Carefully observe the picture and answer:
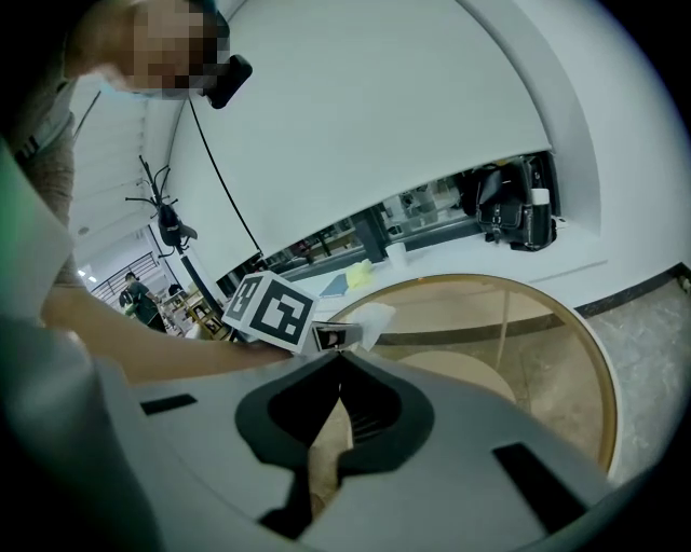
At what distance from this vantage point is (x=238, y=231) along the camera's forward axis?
1231mm

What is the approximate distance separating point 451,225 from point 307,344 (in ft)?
2.78

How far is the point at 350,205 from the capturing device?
0.72 metres

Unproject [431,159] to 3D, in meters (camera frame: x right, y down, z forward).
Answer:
(0.332, -0.436, 0.480)

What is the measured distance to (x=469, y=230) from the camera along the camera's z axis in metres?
0.63

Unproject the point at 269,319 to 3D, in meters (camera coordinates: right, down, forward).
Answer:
(-0.068, 0.041, 0.145)

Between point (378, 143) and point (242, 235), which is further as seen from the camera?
point (242, 235)

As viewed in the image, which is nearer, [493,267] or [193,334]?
[493,267]

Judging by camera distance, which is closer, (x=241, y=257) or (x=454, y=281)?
(x=454, y=281)

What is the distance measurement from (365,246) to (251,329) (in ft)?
2.55

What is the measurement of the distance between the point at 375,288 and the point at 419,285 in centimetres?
23.7

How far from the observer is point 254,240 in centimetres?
119.7

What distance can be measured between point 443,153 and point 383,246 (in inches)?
20.75

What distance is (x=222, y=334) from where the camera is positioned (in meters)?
2.04

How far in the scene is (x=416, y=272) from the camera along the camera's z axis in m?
0.61

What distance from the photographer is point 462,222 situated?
66.9cm

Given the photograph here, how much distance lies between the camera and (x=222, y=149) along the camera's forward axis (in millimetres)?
846

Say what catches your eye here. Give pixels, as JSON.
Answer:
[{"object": "tissue", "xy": [374, 321]}]
